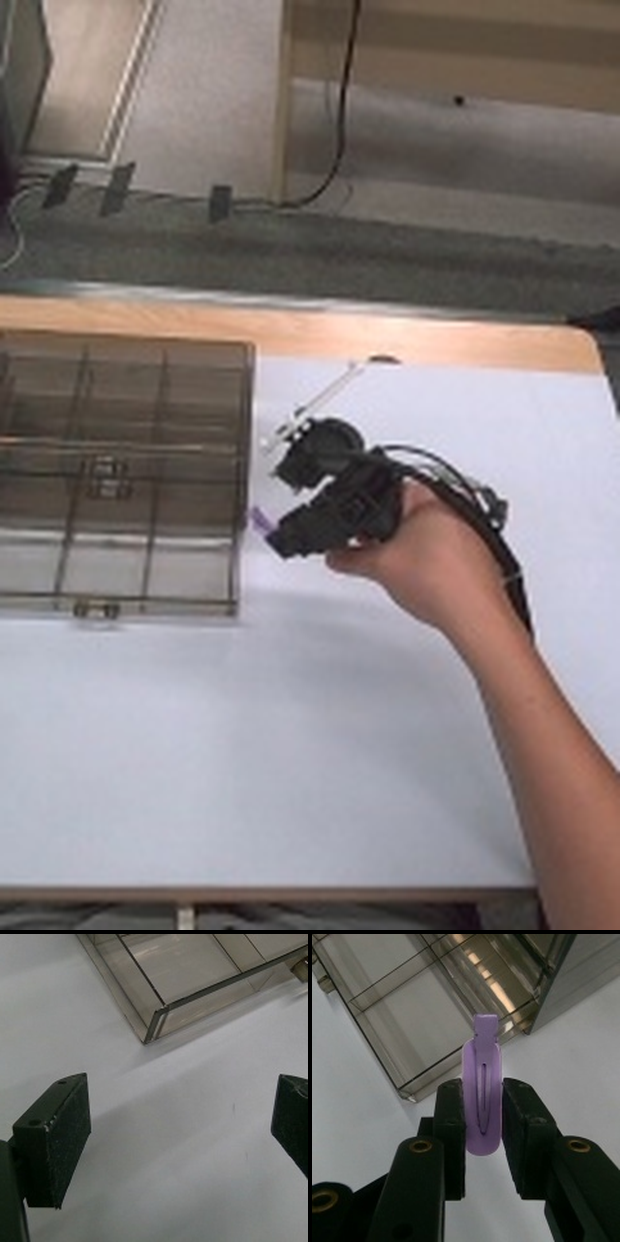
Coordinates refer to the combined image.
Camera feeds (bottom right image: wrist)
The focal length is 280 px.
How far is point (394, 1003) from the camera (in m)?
0.20
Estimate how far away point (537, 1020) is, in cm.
16.3
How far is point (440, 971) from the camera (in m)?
0.20
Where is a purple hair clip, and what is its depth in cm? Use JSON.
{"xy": [481, 1088], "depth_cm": 9.5}
